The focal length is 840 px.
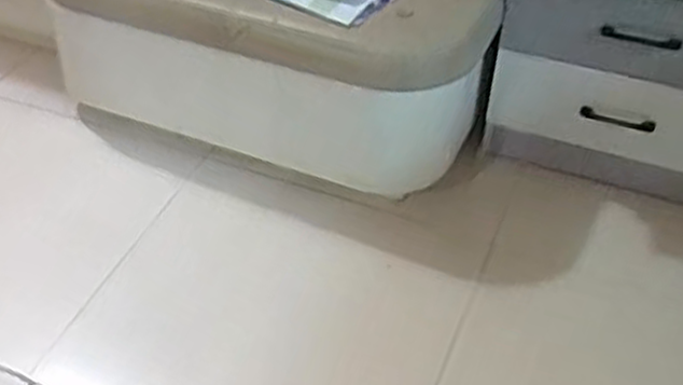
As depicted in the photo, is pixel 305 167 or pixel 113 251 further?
pixel 113 251

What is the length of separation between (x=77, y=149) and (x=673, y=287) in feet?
3.924

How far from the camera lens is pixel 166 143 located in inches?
68.60

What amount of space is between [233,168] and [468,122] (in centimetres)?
48.1

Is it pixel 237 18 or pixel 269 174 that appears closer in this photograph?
pixel 237 18

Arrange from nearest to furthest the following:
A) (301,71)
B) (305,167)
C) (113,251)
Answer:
(301,71), (305,167), (113,251)

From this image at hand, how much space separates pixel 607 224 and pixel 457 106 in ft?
1.193

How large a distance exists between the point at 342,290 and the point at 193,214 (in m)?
0.369

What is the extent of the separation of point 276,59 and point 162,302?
1.965ft

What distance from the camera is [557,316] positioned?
149.9cm

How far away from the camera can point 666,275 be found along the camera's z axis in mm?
1533

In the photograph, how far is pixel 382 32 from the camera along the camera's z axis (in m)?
1.436

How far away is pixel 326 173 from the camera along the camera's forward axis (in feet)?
5.254

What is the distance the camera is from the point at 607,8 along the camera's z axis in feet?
4.597

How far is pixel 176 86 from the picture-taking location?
161.1cm

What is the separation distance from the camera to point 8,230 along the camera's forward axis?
1.860 meters

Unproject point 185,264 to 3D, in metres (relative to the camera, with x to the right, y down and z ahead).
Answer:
(-0.323, 0.150, 1.730)

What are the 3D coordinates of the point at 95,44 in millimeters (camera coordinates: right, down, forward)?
(-500, -300, 1655)

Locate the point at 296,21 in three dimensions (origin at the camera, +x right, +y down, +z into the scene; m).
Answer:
(-0.078, -0.298, 1.452)

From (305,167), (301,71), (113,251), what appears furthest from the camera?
(113,251)

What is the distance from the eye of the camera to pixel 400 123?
146.0cm

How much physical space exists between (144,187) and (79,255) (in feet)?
0.769

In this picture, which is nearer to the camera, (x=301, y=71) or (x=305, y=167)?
(x=301, y=71)
